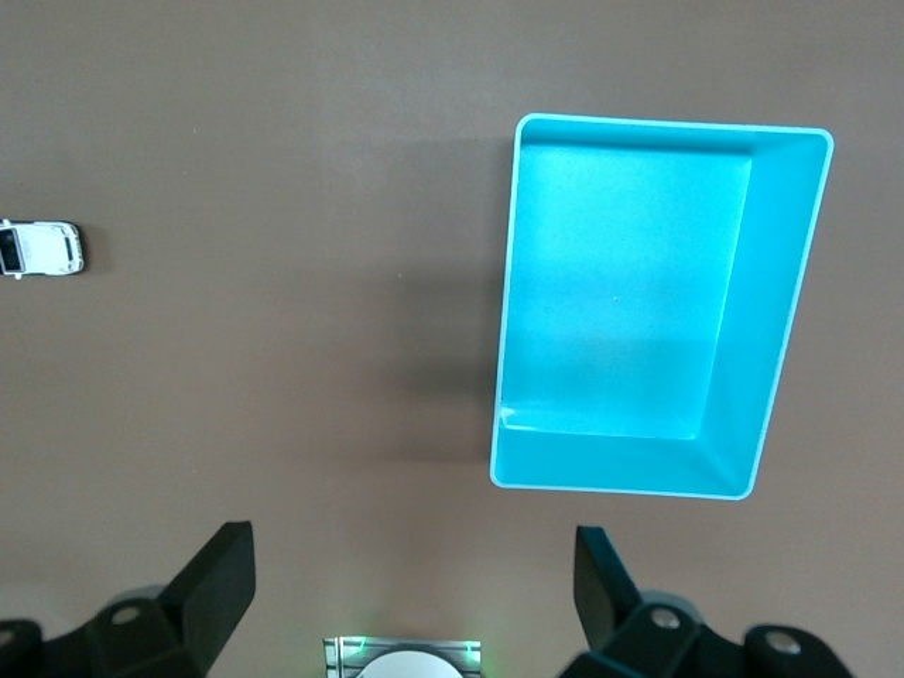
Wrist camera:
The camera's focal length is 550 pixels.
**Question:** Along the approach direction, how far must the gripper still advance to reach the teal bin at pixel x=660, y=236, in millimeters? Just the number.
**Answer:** 377

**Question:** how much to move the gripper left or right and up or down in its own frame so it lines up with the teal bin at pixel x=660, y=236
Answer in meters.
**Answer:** right: 0.212, then up: 0.118

